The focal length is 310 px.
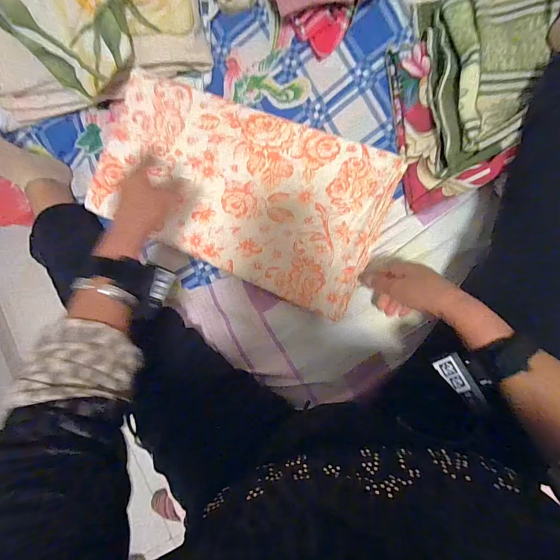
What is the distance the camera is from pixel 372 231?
491 millimetres

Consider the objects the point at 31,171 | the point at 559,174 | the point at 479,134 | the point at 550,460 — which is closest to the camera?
the point at 550,460

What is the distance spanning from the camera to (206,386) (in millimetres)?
503

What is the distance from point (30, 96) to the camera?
0.607 metres

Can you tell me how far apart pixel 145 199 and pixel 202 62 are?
37.7 centimetres

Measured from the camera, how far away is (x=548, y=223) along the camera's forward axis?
406mm

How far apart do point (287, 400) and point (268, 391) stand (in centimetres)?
3.4

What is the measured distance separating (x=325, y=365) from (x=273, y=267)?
181mm

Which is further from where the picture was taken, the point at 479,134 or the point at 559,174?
the point at 479,134

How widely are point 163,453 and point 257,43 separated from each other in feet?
2.347

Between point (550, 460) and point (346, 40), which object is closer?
point (550, 460)

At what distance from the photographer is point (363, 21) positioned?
0.569 metres

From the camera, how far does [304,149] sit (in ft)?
1.754

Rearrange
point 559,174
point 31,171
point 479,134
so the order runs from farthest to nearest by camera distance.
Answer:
1. point 31,171
2. point 479,134
3. point 559,174

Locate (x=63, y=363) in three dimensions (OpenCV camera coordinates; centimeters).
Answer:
(-18.2, 7.0, 26.4)

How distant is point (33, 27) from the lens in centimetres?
51.3

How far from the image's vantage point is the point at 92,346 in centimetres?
27.9

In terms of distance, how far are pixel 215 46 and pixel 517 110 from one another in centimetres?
52.9

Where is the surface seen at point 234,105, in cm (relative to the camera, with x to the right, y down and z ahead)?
(-8.1, -31.2, 56.4)

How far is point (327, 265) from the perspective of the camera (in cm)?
49.2

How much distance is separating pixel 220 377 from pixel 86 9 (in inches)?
25.00

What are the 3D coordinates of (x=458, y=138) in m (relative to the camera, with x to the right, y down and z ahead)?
(0.275, -0.218, 0.486)

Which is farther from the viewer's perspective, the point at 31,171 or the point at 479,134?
the point at 31,171
